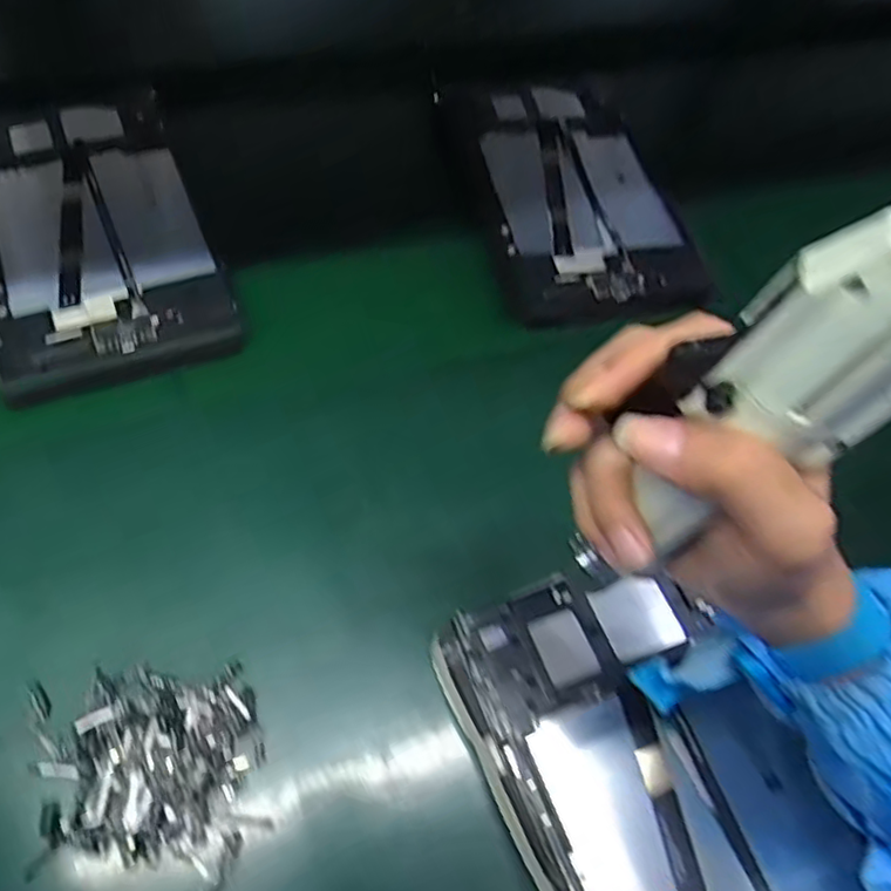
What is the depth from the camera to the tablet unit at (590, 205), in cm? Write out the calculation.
Edges: (529, 83), (615, 319)
True size parallel to the image plane ≈ 19.3 cm
Size in pixels = √((615 - 529)² + (319 - 83)²) = 251 px
Focal length ≈ 720 px
Depth = focal length · true size / size in pixels = 720 · 19.3 / 251 = 55.4 cm
